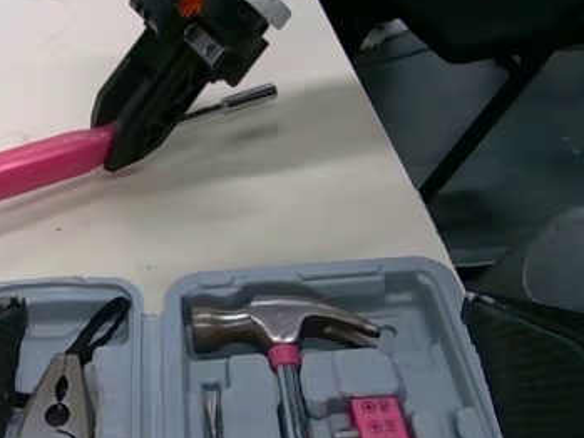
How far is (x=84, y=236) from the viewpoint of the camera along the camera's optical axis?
1.003ft

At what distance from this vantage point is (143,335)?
255mm

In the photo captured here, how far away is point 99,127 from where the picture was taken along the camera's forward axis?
0.329 m

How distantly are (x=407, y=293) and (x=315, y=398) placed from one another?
0.067 metres

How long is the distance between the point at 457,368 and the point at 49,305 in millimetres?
162

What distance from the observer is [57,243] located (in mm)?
303

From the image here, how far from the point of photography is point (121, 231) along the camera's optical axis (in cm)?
30.9

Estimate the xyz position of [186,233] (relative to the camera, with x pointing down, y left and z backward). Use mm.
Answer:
(7, 50, -308)

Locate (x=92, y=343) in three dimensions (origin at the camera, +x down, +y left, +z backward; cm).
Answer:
(4.9, 7.9, -25.2)

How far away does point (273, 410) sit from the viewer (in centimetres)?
23.2

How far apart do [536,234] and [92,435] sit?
0.311m

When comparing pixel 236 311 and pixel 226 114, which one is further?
pixel 226 114

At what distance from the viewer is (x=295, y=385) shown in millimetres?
240

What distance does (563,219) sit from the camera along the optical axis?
41.6cm

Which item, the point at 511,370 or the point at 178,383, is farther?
the point at 178,383

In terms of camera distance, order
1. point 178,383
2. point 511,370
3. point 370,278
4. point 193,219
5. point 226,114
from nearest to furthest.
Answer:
point 511,370, point 178,383, point 370,278, point 193,219, point 226,114

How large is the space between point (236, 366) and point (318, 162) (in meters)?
0.136

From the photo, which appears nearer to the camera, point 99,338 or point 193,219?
point 99,338

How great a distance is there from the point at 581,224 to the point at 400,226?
148 mm

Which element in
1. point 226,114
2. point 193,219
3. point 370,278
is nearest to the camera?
point 370,278

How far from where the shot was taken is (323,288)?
0.270m

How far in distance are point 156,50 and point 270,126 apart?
0.083 meters

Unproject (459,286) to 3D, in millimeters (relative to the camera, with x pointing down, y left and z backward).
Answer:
(27, -66, -274)
